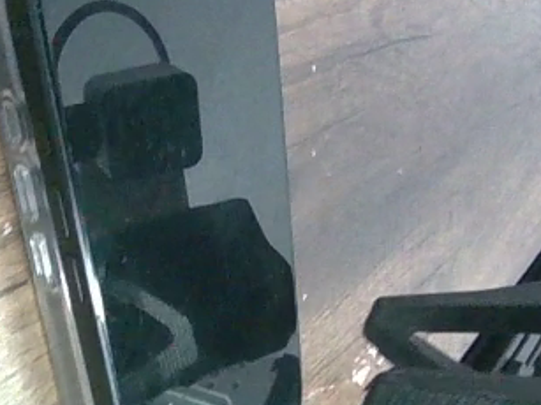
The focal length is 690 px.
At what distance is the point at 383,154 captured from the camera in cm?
27.5

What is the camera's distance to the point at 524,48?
0.410 m

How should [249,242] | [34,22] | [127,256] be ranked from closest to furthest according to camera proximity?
[34,22]
[127,256]
[249,242]

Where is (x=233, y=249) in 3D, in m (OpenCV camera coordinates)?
(-0.009, 0.011, 0.169)

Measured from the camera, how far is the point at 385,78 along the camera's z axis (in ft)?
0.866

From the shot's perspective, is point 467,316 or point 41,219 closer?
point 41,219

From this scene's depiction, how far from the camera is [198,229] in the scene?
0.156 metres

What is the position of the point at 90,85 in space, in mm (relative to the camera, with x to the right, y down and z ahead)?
(-33, -21, 123)

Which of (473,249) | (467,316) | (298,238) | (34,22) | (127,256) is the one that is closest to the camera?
(34,22)

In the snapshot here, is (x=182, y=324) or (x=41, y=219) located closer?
(x=41, y=219)

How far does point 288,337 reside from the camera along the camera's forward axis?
0.198 metres

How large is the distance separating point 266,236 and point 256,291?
0.014m

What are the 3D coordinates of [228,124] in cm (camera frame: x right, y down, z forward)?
(-1.0, -1.8, 15.9)

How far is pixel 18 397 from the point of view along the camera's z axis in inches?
5.58

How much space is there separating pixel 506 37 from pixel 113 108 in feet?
0.992

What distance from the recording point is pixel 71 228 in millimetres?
127

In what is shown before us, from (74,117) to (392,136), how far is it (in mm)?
178

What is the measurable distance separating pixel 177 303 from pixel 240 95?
5.0 cm

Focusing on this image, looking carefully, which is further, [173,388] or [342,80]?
[342,80]

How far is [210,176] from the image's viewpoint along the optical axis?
0.157 meters

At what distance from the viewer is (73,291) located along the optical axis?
0.432 feet

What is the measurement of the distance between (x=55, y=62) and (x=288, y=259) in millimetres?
94

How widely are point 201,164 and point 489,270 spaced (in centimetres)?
31.5
